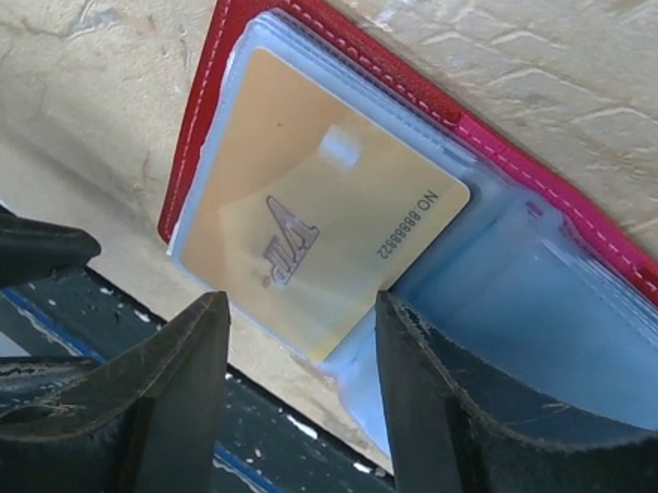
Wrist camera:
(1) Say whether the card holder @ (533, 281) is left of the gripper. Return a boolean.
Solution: False
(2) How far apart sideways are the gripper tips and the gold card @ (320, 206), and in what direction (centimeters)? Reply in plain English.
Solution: 0.5 cm to the right to line up with the gold card @ (320, 206).
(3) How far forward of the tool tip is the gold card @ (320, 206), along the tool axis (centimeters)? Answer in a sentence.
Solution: That'd be 1.3 cm.
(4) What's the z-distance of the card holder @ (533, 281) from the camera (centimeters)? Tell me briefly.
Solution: Close to 12.1 cm.
